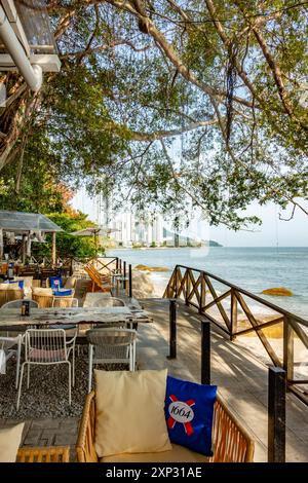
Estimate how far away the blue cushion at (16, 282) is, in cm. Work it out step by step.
Edge pixels: (4, 284), (24, 284)
Physical size ≈ 37.0 cm
Size in pixels = 24 - 4 = 20 px
Focal length ≈ 370 px
Distance from the camera = focal length * physical size / size in pixels = 370 * 37.0 / 20 = 684.5 cm
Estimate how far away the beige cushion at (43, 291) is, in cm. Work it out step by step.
Edge pixels: (32, 291), (52, 292)
Physical size ≈ 33.6 cm
Size in pixels = sqrt((52 - 32)^2 + (292 - 291)^2) = 20 px
Distance from the camera = focal length * physical size / size in pixels = 370 * 33.6 / 20 = 621.6 cm
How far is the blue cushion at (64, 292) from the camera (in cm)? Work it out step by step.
Edge pixels: (53, 292), (73, 292)
Physical size ≈ 32.8 cm
Size in pixels = 73 - 53 = 20 px
Distance from the camera = focal length * physical size / size in pixels = 370 * 32.8 / 20 = 606.8 cm
